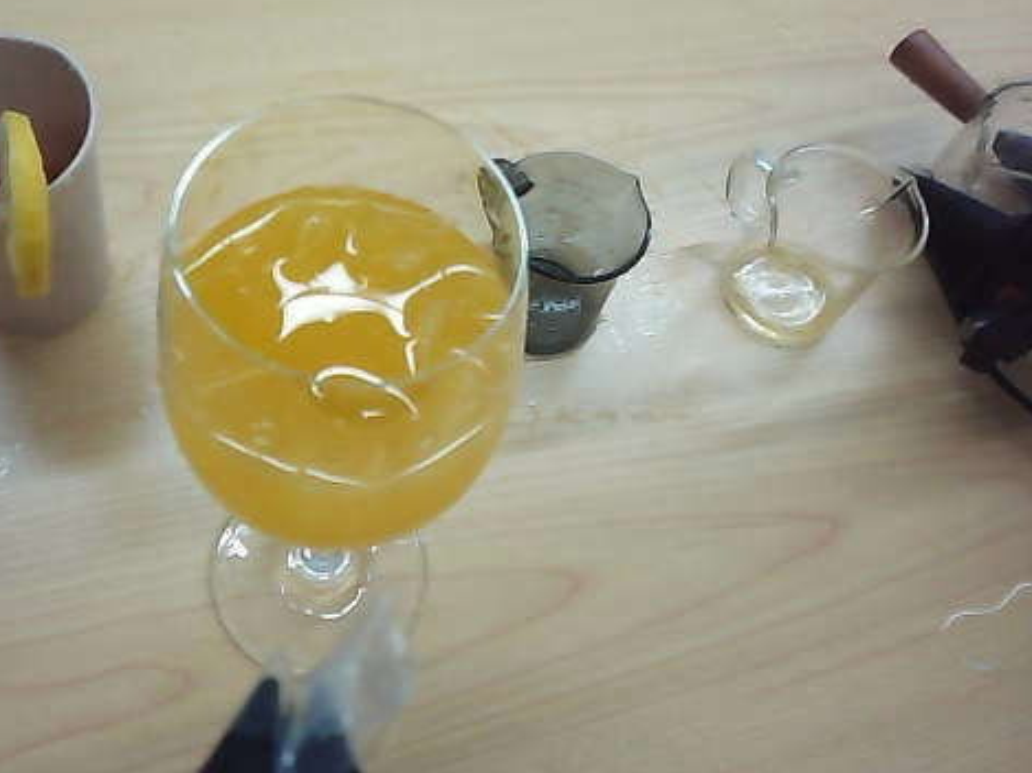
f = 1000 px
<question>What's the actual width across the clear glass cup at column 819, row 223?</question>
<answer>Roughly 3.2 inches.</answer>
